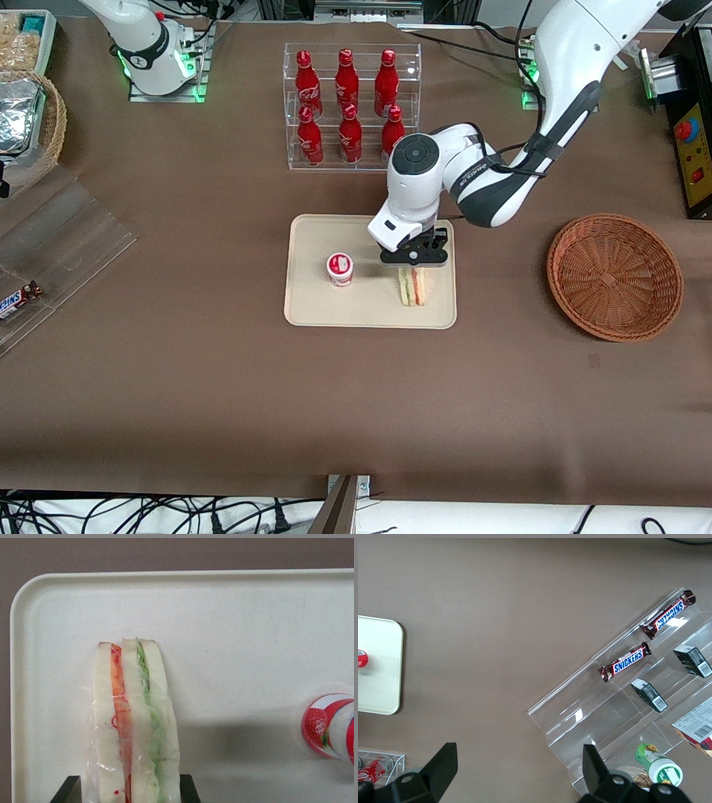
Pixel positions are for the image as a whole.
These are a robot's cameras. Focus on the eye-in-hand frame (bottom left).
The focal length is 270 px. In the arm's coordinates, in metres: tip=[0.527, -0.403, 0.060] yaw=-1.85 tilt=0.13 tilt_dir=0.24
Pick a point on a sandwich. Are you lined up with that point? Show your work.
Sandwich: at (131, 739)
Spot straight below the gripper: (127, 773)
Gap right in the image ~ 0.005 m
Gap up in the image ~ 0.025 m
Image right, in the arm's axes = (cos(yaw), sin(yaw)) = (cos(-1.85), sin(-1.85)) = (-0.276, -0.961)
Image up, in the arm's axes = (-sin(yaw), cos(yaw)) = (0.961, -0.276)
Move = gap right * image right + gap up * image up = 0.005 * (-0.276, -0.961) + 0.025 * (0.961, -0.276) = (0.023, -0.012) m
New position = tip + move = (0.527, -0.403) + (0.023, -0.012) = (0.550, -0.415) m
Distance to move = sqrt(0.023**2 + (-0.012)**2) = 0.026 m
Lined up (within 0.02 m)? 0.026 >= 0.02, so no
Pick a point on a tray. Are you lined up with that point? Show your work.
Tray: at (235, 622)
Spot straight below the gripper: (127, 773)
Gap right in the image ~ 0.080 m
Gap up in the image ~ 0.100 m
Image right, in the arm's axes = (cos(yaw), sin(yaw)) = (cos(-1.85), sin(-1.85)) = (-0.276, -0.961)
Image up, in the arm's axes = (-sin(yaw), cos(yaw)) = (0.961, -0.276)
Move = gap right * image right + gap up * image up = 0.080 * (-0.276, -0.961) + 0.100 * (0.961, -0.276) = (0.074, -0.104) m
New position = tip + move = (0.527, -0.403) + (0.074, -0.104) = (0.601, -0.507) m
Distance to move = sqrt(0.074**2 + (-0.104)**2) = 0.128 m
Lined up (within 0.02 m)? 0.128 >= 0.02, so no
